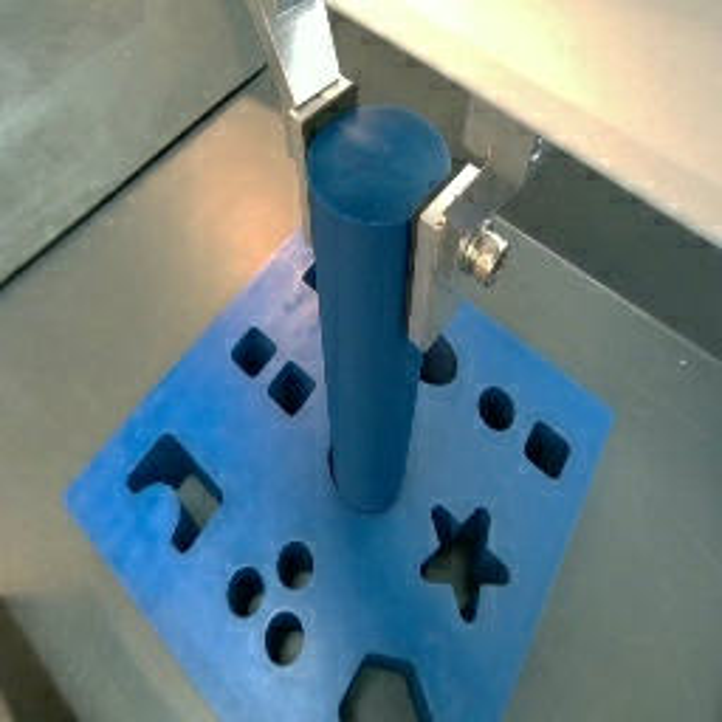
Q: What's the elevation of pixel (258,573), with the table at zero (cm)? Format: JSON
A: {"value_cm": 4}
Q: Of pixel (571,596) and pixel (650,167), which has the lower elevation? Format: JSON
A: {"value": "pixel (571,596)"}
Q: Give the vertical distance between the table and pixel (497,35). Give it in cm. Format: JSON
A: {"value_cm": 24}
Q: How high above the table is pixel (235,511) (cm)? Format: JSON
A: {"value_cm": 5}
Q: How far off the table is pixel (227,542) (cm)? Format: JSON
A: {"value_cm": 5}
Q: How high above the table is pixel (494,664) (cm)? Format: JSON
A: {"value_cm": 5}
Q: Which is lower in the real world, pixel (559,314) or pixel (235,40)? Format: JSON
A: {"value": "pixel (559,314)"}
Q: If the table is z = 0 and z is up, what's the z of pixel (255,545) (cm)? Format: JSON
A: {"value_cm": 5}
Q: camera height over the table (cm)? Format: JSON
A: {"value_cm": 28}
